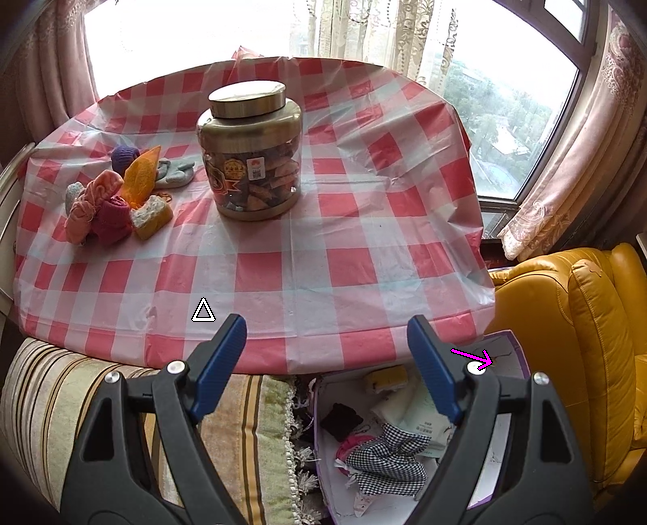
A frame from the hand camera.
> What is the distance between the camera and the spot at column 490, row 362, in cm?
33.0 cm
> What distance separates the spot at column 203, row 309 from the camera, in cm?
25.1 cm
